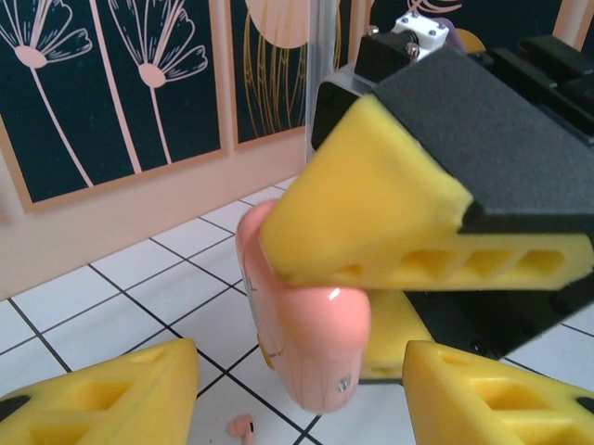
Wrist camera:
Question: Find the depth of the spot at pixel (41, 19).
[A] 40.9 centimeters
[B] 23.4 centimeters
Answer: A

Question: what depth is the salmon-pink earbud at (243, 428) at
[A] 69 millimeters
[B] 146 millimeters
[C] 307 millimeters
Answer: C

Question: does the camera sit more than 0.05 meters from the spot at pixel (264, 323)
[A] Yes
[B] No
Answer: A

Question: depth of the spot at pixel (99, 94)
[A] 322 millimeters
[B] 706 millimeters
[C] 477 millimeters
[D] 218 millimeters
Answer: C

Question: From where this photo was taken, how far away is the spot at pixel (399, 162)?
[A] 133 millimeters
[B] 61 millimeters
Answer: B

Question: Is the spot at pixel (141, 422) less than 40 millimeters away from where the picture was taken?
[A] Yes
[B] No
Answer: B

